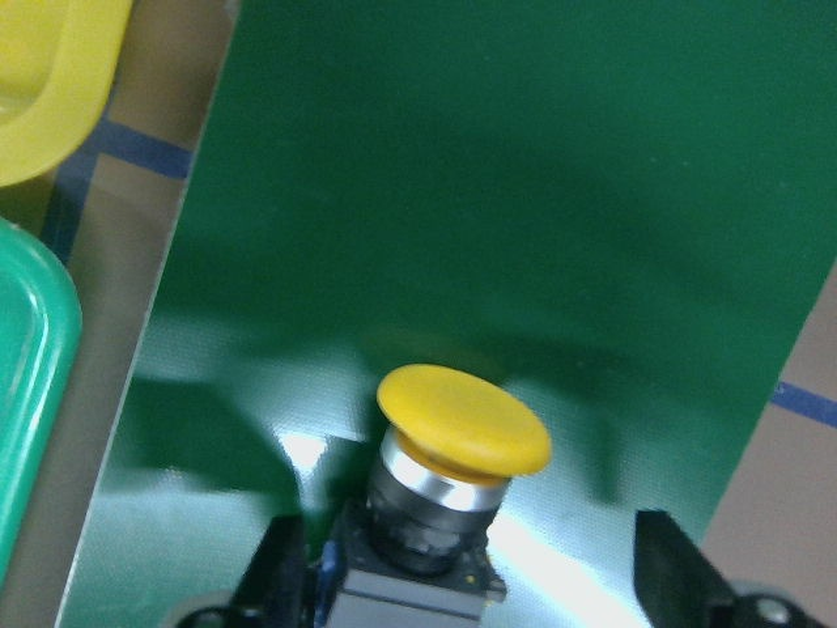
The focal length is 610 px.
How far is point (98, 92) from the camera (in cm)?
15.4
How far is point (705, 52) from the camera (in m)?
0.135
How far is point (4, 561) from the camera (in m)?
0.183
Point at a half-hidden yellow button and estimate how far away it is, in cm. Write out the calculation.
Pixel: (475, 428)
Opposite edges: (379, 394), (550, 451)
Size in pixels = sqrt((550 - 379)^2 + (451 - 394)^2) = 180 px
Actual size ≈ 3.7 cm
Depth = focal length * actual size / size in pixels = 610 * 3.7 / 180 = 12.5 cm
